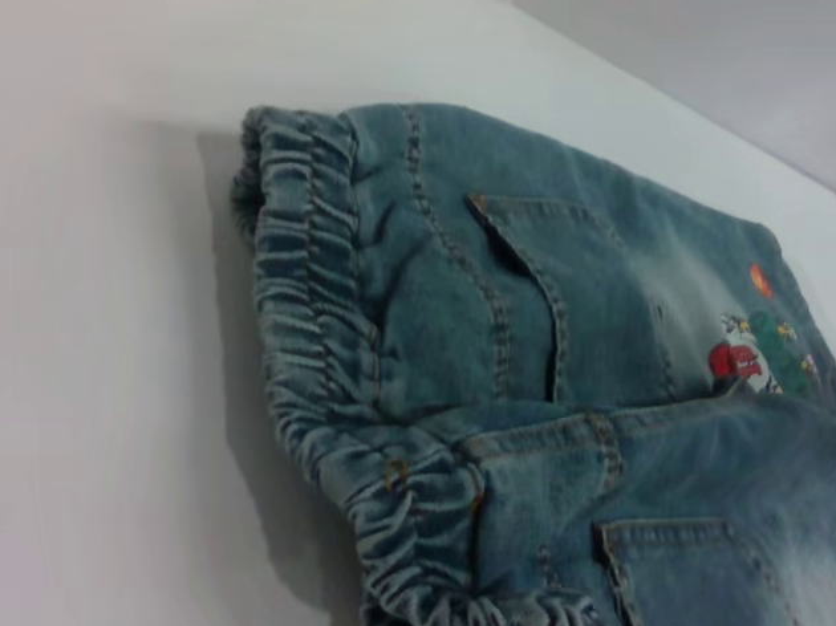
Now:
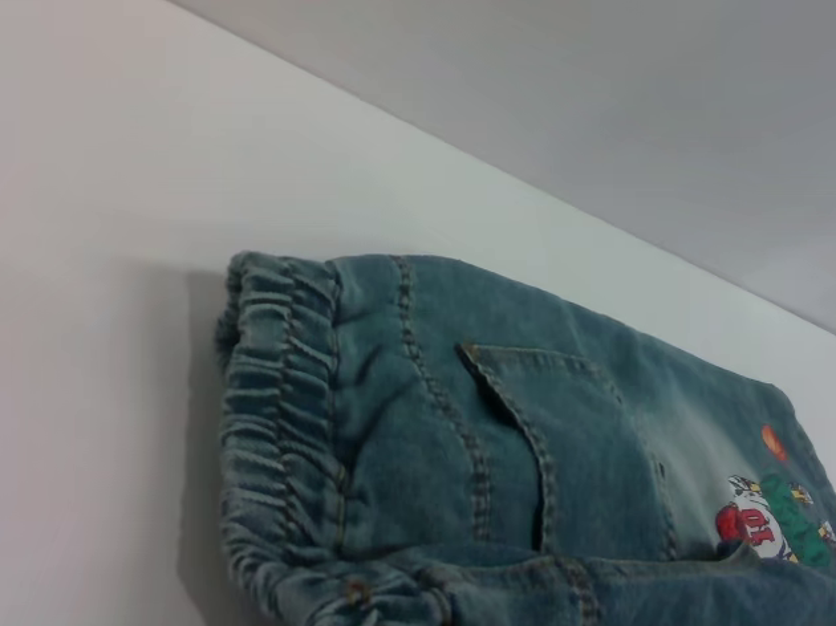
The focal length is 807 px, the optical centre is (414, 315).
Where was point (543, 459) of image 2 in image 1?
[556, 306]
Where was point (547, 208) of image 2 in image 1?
[542, 45]
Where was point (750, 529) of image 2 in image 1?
[740, 365]
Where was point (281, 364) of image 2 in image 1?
[307, 225]
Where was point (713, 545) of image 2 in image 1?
[708, 381]
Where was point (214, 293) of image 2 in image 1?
[227, 151]
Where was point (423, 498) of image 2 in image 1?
[450, 350]
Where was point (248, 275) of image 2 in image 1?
[267, 132]
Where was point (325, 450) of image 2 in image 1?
[356, 310]
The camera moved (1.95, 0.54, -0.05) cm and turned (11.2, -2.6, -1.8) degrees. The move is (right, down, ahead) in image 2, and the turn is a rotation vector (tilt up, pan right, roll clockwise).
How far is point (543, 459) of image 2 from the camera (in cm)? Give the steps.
Same point in image 1: (556, 306)
Lens distortion: small
With the camera's turn undone = (556, 306) rotated by (-11.2, 2.6, 1.8) degrees = (595, 471)
Parallax in x = 595 - 543 = 52 px
Pixels from centre = 595 - 414 = 181 px
Depth = (focal length · move right - pixels from centre · move ahead) / parallax = (807 · 1.95 - 181 · (-0.05)) / 52 = (1573.65 - (-9.05)) / 52 = 1582.7 / 52 = 30.4 cm
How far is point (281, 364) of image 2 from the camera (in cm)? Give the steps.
Same point in image 1: (307, 225)
Lens distortion: small
With the camera's turn undone = (307, 225) rotated by (-11.2, 2.6, 1.8) degrees = (345, 381)
Parallax in x = 345 - 281 = 64 px
Pixels from centre = 345 - 414 = -69 px
Depth = (focal length · move right - pixels from centre · move ahead) / parallax = (807 · 1.95 - (-69) · (-0.05)) / 64 = (1573.65 - 3.45) / 64 = 1570.2 / 64 = 24.5 cm
